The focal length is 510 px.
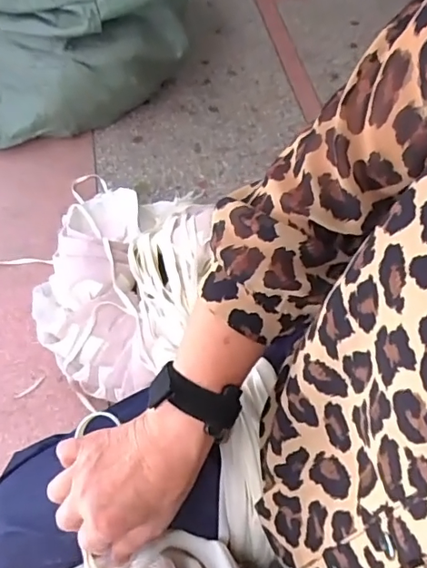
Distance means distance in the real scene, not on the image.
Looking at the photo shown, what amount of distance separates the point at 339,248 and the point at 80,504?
0.243 meters

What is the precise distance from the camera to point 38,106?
1.095 metres

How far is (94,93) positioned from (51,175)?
0.211 metres

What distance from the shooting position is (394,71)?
24.3cm

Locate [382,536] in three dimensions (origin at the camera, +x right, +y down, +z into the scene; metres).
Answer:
(0.081, 0.122, 0.258)

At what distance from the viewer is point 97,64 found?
1.051m

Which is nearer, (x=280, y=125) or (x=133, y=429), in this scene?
(x=133, y=429)

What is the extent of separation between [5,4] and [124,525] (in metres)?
1.025

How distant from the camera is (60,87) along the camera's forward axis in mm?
1072

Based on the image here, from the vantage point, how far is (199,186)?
45.95 inches

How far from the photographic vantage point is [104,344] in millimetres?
788

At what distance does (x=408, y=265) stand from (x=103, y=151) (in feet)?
3.553

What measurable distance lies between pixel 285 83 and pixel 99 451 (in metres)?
1.262

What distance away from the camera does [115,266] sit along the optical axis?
2.876ft

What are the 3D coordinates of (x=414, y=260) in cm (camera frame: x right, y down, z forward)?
(8.2, -1.0, 21.3)

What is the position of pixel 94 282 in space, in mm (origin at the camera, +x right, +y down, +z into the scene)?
(-203, -3, 857)

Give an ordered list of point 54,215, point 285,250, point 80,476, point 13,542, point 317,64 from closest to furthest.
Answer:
point 285,250, point 80,476, point 13,542, point 54,215, point 317,64

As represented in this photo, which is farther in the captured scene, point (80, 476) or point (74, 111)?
point (74, 111)

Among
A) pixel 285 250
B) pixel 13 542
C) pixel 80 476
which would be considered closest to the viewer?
pixel 285 250

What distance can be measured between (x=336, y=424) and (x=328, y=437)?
17 mm

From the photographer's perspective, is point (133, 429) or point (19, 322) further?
point (19, 322)

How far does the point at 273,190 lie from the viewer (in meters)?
0.315

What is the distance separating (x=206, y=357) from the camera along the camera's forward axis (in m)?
0.336
